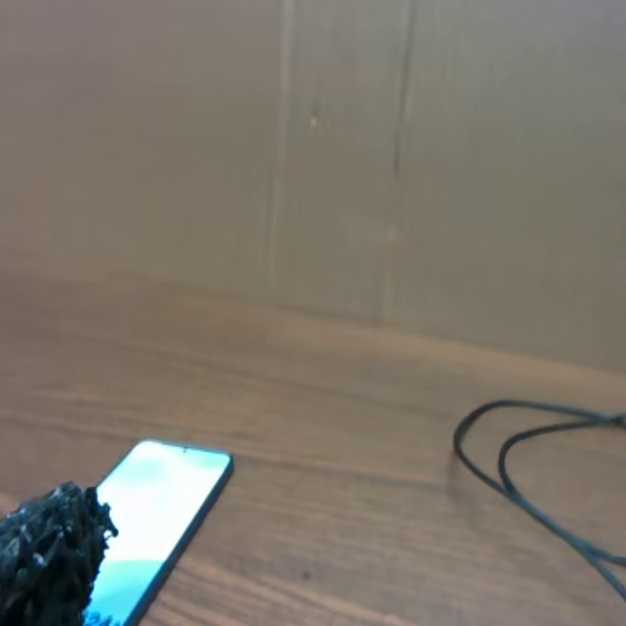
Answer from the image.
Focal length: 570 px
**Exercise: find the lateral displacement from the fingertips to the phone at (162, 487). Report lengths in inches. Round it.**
6 inches to the left

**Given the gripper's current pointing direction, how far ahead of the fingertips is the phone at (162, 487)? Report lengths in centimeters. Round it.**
around 22 centimeters

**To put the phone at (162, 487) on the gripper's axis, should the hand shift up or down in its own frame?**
down

